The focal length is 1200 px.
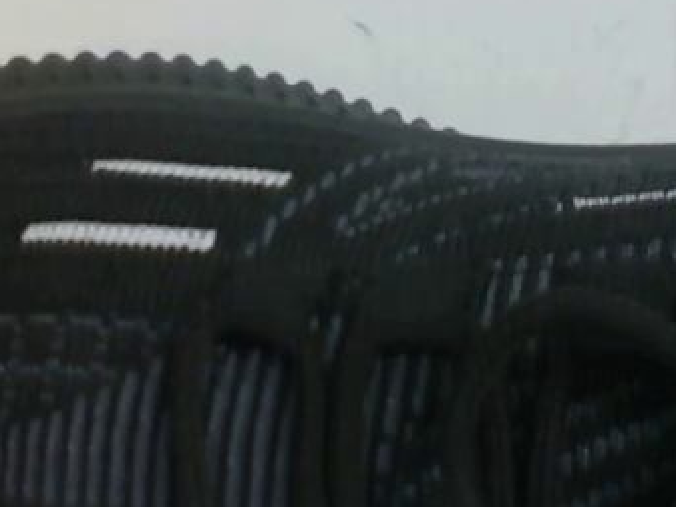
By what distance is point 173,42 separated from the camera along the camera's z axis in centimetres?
19.2

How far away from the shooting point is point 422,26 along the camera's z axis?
0.630 ft

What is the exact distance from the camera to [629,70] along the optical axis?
0.634 feet

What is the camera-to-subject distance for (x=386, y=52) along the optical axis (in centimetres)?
19.3

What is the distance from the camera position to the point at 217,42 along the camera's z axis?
192 millimetres

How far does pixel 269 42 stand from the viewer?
0.630 ft

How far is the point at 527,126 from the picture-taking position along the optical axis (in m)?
0.195

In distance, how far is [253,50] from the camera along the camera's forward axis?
19.2 cm
